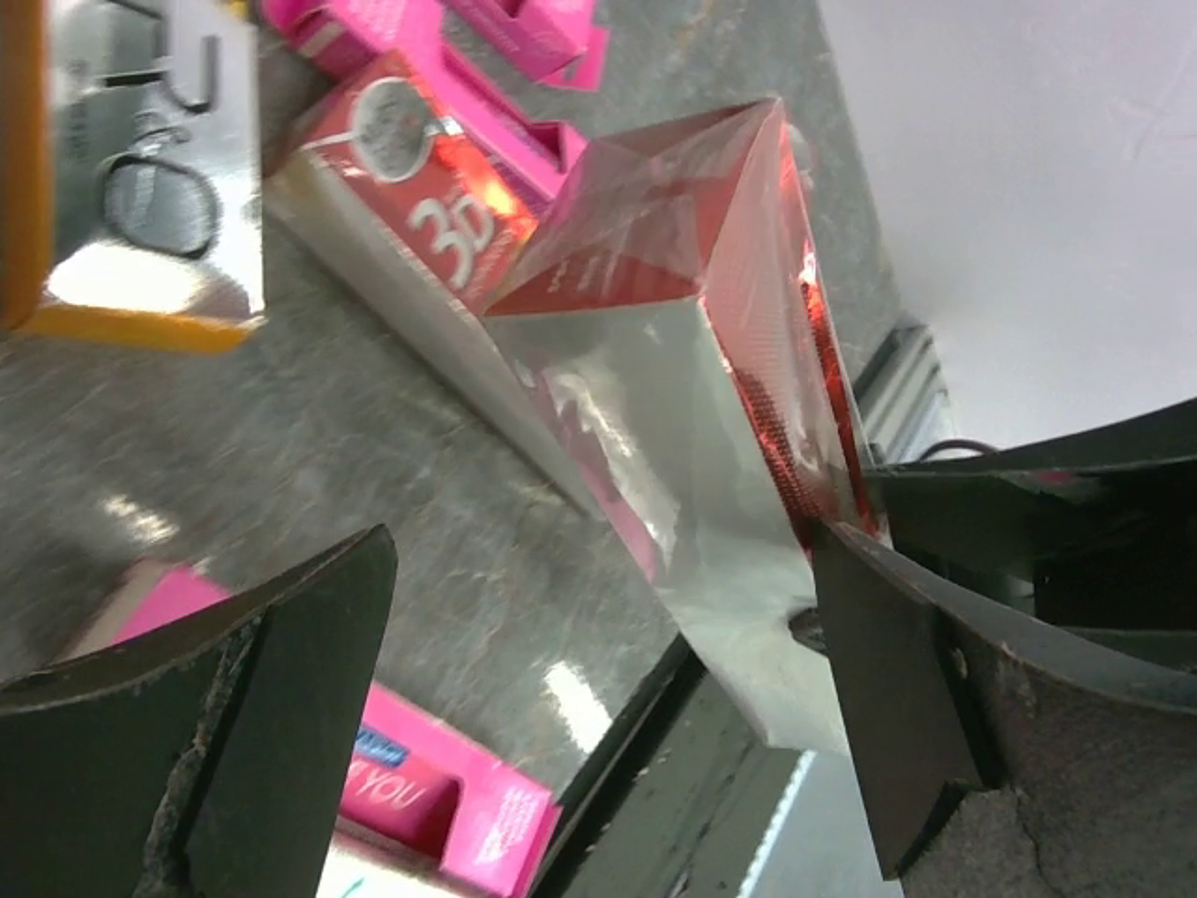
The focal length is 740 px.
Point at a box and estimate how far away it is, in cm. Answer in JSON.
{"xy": [659, 318], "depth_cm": 11.3}
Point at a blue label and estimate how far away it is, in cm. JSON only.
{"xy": [371, 743], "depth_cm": 21.9}
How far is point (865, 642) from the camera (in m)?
0.119
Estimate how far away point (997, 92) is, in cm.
57.9
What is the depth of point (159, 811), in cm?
7.2
